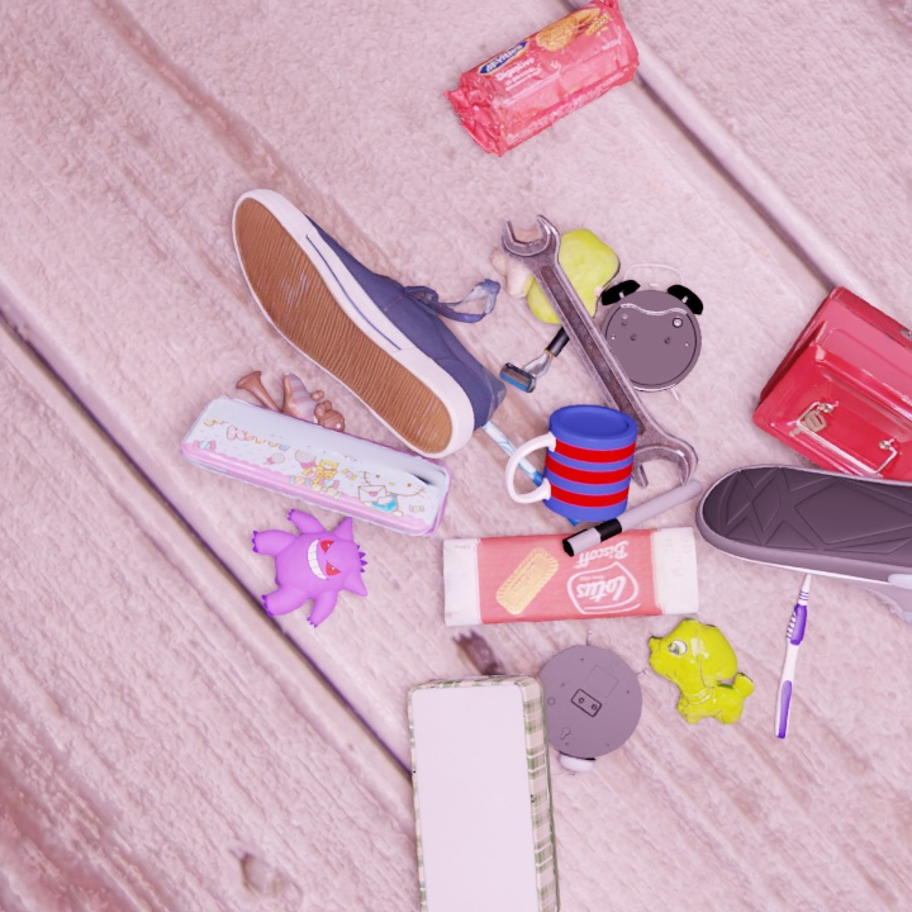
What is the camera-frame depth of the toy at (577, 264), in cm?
102.7
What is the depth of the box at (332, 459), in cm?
97.1
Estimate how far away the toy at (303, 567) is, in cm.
100.2
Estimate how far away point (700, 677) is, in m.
0.995
